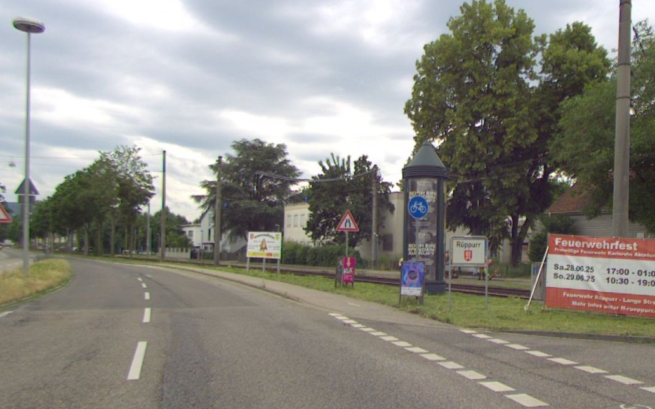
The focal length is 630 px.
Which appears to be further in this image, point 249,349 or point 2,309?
point 2,309

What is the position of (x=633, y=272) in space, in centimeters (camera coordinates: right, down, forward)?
(714, 151, 1390)

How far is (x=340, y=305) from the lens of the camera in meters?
16.4

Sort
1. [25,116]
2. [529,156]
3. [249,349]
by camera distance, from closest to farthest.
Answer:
[249,349] → [25,116] → [529,156]

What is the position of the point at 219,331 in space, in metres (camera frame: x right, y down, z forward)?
(-1.93, 2.23, 11.66)

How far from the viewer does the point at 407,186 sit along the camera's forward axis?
2183 centimetres

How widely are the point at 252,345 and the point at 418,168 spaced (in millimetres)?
12671

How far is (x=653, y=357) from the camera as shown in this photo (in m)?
8.60

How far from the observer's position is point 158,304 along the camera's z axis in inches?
683

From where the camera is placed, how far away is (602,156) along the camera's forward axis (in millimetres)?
33892

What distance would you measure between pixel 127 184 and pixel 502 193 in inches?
1743

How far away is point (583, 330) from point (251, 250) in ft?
97.7

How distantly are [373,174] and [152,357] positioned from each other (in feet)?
166

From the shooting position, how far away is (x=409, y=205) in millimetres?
16516

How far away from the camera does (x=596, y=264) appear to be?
14391 mm

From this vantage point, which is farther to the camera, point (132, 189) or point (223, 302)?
point (132, 189)

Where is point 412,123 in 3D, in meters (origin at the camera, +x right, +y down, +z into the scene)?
(7.94, -7.15, 57.67)

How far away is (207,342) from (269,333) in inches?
52.1

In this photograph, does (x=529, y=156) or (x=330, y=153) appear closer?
(x=529, y=156)

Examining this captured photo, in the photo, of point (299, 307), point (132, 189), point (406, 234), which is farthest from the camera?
point (132, 189)

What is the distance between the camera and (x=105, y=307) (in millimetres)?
16425

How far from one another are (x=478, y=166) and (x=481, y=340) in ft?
128

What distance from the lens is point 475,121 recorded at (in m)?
54.6
